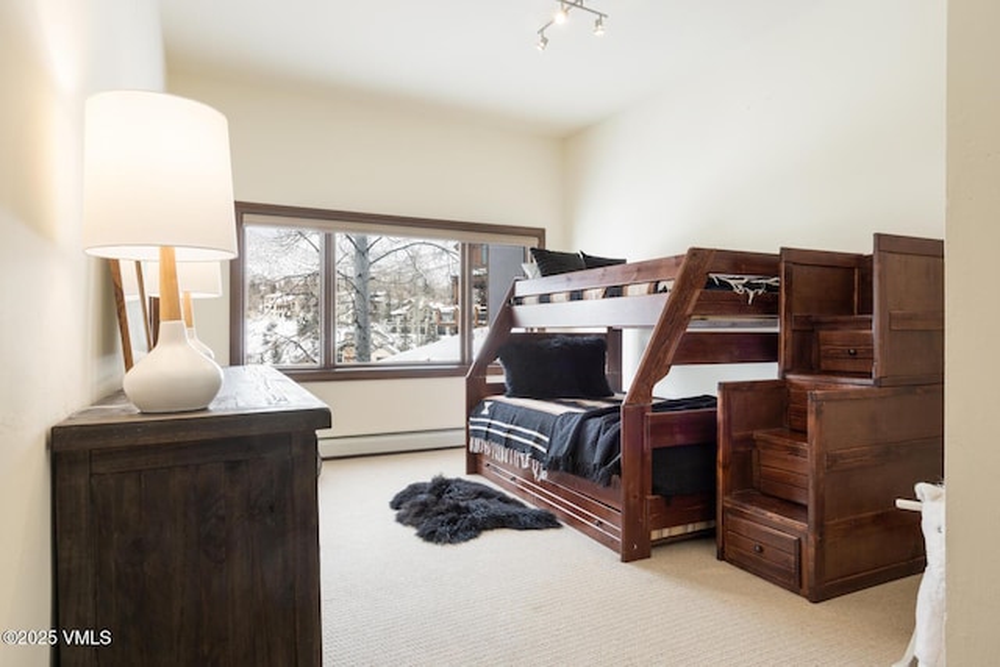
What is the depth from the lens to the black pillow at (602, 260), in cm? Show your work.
Opposite edges: (579, 254), (626, 262)
Physical size across the view ≈ 32.3 cm
Apparent size = √((626 - 579)² + (262 - 254)²) = 48 px
Focal length ≈ 560 px
Depth = focal length × physical size / apparent size = 560 × 32.3 / 48 = 376.8 cm
